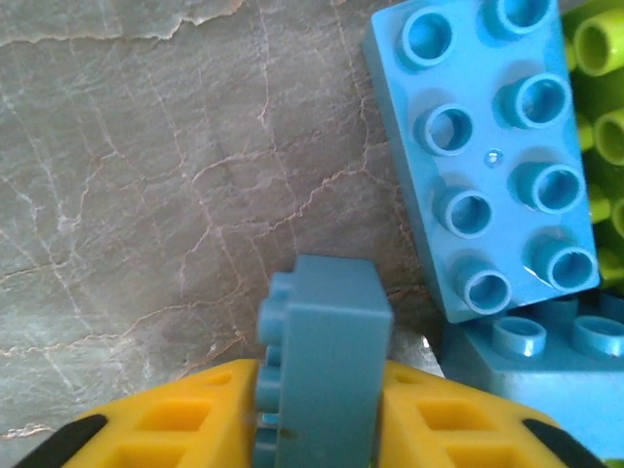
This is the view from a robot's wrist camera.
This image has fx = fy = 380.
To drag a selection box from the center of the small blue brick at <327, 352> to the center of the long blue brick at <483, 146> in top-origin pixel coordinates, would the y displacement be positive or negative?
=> negative
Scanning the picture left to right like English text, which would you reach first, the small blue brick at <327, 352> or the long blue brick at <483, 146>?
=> the small blue brick
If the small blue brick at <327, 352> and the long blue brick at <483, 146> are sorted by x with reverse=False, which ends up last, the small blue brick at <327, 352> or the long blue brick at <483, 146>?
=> the long blue brick
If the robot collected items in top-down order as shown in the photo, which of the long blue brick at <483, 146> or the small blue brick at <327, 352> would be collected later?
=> the small blue brick
